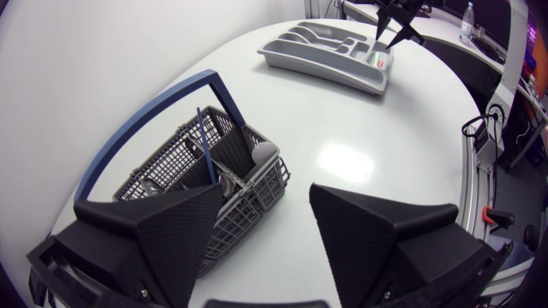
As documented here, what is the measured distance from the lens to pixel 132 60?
1.560 feet

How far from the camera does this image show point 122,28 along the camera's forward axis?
0.396 meters

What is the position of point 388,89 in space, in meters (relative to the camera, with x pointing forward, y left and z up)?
(0.414, -0.313, 0.129)

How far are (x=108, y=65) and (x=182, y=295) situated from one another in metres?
0.642

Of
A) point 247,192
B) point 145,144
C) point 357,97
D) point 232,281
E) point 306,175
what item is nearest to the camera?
point 247,192

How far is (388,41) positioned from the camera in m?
0.574

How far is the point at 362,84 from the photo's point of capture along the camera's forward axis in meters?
0.391

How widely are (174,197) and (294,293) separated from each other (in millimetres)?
255

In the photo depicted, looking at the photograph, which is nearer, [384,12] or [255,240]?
[255,240]

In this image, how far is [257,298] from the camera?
0.689 feet

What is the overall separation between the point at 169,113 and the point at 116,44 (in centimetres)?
29.6

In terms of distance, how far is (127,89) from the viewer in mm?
502

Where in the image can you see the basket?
[185,162]

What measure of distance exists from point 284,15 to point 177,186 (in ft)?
3.694

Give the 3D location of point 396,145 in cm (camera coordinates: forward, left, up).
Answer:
(31.9, -25.5, -1.1)

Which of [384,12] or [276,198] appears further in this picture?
[384,12]

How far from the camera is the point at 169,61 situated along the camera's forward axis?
0.594 metres

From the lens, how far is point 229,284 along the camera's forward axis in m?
0.228
